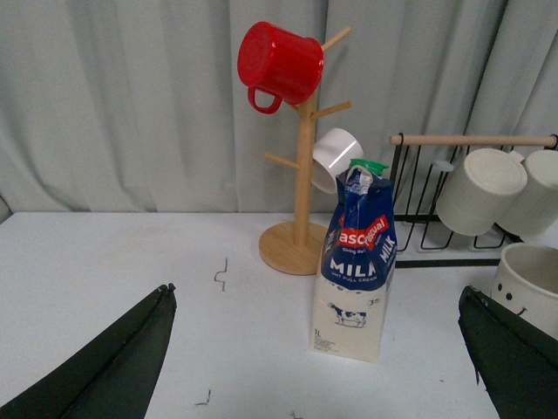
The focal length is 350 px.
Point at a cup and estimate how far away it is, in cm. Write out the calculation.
Pixel: (280, 63)
Edge pixels: (238, 58), (316, 85)
Apparent size = √((316 - 238)² + (85 - 58)²) = 83 px
Real size ≈ 9.0 cm
Distance from the camera = focal length · real size / apparent size = 350 · 9.0 / 83 = 38.0 cm
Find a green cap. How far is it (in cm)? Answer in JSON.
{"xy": [377, 168], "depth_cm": 30.2}
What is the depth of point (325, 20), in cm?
44.6
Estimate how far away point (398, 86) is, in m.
0.498
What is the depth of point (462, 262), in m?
0.515
